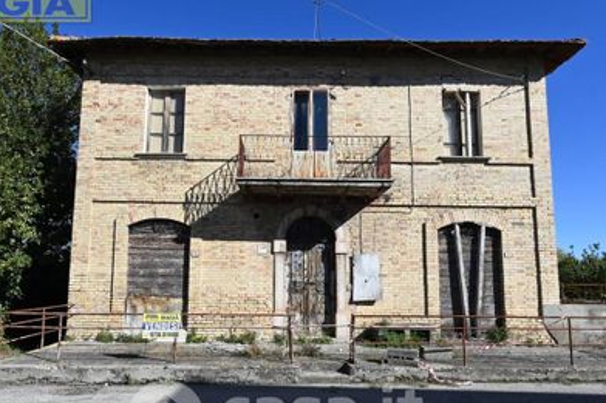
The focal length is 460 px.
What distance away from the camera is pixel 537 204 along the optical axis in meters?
12.4

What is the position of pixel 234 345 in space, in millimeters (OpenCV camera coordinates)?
(-1611, 3340, 10390)

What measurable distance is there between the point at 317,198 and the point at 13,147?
8912 mm

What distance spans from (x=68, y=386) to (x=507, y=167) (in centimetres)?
1139

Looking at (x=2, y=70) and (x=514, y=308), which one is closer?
(x=514, y=308)

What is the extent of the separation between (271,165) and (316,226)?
195 centimetres

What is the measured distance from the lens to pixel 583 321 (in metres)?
11.6

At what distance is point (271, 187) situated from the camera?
11.1m

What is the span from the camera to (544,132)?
12.8m

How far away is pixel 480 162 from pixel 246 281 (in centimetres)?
689

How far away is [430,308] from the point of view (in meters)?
11.6

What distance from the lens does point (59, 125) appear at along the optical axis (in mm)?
14891

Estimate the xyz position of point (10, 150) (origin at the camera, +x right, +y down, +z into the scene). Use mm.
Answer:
(-8149, -1401, 12485)

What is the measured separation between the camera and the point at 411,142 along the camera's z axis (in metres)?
12.5

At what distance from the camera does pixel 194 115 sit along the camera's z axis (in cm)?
1232

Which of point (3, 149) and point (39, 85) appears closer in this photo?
point (3, 149)

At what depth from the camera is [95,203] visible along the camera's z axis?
460 inches

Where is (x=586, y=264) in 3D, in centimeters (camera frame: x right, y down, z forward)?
(1332, 307, 2250)

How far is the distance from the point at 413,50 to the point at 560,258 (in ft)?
55.6

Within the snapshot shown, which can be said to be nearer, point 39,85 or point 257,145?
point 257,145

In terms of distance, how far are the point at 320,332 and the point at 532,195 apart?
6.59 m
